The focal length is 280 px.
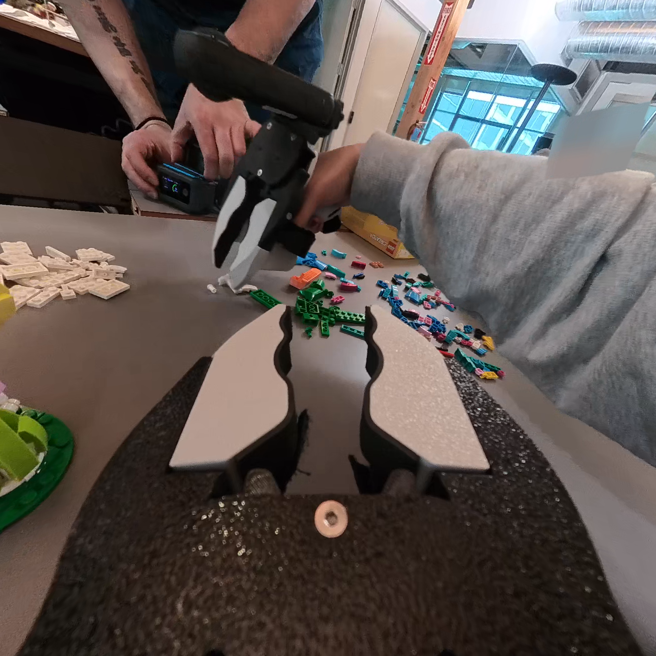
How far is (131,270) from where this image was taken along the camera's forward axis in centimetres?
27.4

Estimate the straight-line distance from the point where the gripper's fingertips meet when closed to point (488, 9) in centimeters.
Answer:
559.9

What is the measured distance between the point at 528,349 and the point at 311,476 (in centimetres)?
18.1

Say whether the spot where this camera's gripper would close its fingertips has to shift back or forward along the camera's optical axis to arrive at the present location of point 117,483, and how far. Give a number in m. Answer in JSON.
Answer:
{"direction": "back", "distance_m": 0.085}

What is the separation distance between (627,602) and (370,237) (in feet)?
1.86

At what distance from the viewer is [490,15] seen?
3.49 meters

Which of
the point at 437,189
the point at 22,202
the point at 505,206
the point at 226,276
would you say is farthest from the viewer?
the point at 22,202

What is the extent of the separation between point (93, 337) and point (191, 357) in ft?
0.22

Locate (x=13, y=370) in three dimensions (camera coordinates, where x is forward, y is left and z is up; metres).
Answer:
(0.163, 0.186, -0.025)

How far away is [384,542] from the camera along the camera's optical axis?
0.153 ft

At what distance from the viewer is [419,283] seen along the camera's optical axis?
0.47m

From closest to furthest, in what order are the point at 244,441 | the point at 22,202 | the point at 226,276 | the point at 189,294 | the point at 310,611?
the point at 310,611 < the point at 244,441 < the point at 189,294 < the point at 226,276 < the point at 22,202

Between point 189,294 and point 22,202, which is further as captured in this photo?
point 22,202

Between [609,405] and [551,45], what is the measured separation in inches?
229.63

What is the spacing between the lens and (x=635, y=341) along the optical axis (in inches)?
6.04

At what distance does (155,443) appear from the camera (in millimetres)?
66

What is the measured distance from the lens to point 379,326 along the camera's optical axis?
0.358 ft

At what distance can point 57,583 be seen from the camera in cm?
4.5

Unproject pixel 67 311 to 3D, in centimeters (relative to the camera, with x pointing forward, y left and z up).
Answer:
(20.9, 19.8, 1.3)

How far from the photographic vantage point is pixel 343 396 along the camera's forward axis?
22.4 centimetres

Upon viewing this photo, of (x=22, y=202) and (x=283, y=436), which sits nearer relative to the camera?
(x=283, y=436)

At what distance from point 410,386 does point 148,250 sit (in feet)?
1.12

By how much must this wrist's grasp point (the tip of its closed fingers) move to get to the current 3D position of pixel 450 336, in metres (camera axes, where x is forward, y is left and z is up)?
(0.201, -0.152, -0.020)

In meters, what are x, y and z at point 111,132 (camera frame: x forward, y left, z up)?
(1.202, 0.945, 0.854)

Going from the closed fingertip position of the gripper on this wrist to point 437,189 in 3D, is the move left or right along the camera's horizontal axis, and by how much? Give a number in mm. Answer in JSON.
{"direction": "right", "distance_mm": 90}

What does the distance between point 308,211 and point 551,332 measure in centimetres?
21.7

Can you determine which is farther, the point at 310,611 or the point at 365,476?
the point at 365,476
